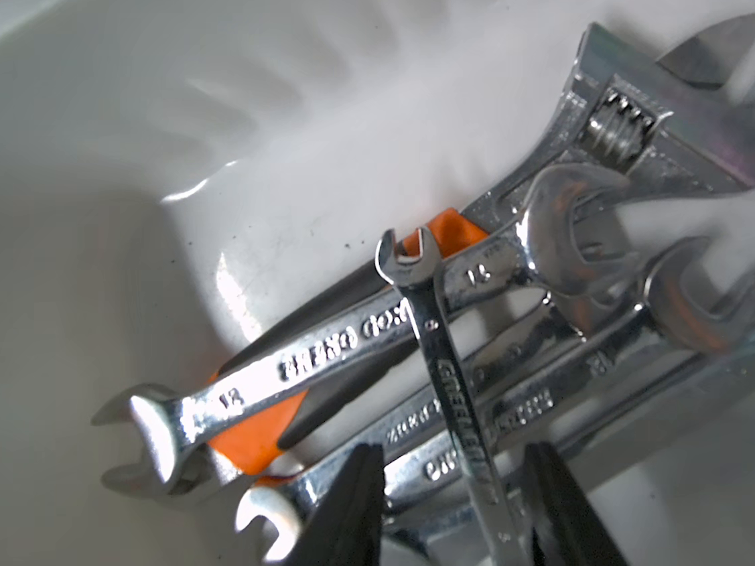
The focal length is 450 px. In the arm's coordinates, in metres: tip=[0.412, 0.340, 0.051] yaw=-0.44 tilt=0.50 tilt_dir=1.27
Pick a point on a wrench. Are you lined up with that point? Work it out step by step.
Wrench: at (475, 460)
Where the gripper would land: (434, 432)
Gap right in the image ~ 0.010 m
Gap up in the image ~ 0.006 m (measured in the arm's xy plane; from this camera angle, the point appears below the landing spot)
Image right, in the arm's axes = (cos(yaw), sin(yaw)) = (cos(-0.44), sin(-0.44)) = (0.905, -0.426)
Image up, in the arm's axes = (-sin(yaw), cos(yaw)) = (0.426, 0.905)
Move = gap right * image right + gap up * image up = 0.010 * (0.905, -0.426) + 0.006 * (0.426, 0.905) = (0.012, 0.001) m
Target = tip + move = (0.412, 0.340) + (0.012, 0.001) = (0.424, 0.341) m
Distance to move = sqrt(0.012**2 + 0.001**2) = 0.012 m
Lined up (within 0.02 m)? 0.012 < 0.02, so yes
